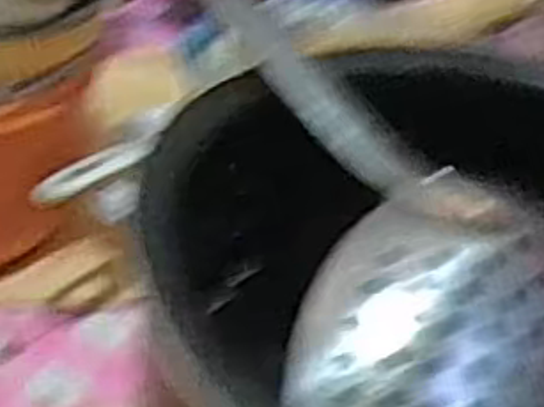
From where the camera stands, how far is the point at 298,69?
1.167 ft

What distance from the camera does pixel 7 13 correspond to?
1.254 ft

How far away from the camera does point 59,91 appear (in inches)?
16.94

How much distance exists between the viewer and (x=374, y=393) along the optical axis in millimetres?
288

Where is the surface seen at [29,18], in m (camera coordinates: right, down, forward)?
(-0.091, -0.069, 0.390)

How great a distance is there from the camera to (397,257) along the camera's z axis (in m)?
0.30

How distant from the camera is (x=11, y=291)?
44.1 cm

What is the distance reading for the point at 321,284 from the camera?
30.2cm

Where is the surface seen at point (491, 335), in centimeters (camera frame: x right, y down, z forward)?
(5.9, 3.6, 29.8)

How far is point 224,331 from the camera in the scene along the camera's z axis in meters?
0.41

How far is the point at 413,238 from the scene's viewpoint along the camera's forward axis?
0.31 meters

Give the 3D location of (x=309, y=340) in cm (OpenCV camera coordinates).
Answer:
(1.0, 3.7, 29.4)
